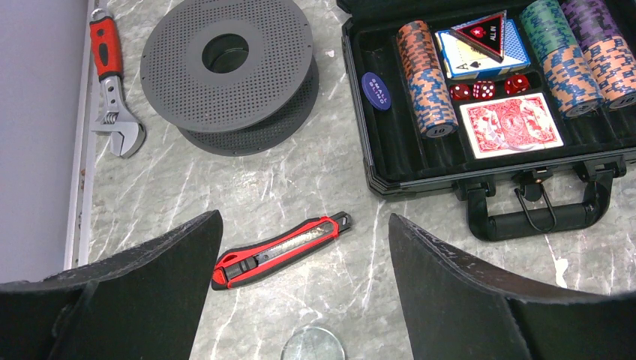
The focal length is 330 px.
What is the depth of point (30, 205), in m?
0.382
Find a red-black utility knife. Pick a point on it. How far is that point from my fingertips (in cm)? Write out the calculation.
Where the fingertips would meet: at (303, 220), depth ≈ 14.9 cm
Red-black utility knife: at (250, 262), depth ≈ 33.6 cm
Forward = object depth − fingertip depth = 33.6 − 14.9 = 18.7 cm
Right of the fingertips ≈ -6.3 cm
Down from the fingertips ≈ 6.6 cm
Distance = √(forward² + right² + down²) = √(18.7² + (-6.3)² + 6.6²) = 20.8 cm
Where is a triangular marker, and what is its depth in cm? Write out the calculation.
Pixel: (480, 33)
Edge pixels: (450, 33), (504, 36)
Span in pixels = √((504 − 450)² + (36 − 33)²) = 54 px
True span ≈ 5.9 cm
Distance = focal length × true span ÷ span in pixels = 330 × 5.9 ÷ 54 = 36.1 cm
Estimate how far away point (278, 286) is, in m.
0.344
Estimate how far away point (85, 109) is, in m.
0.462
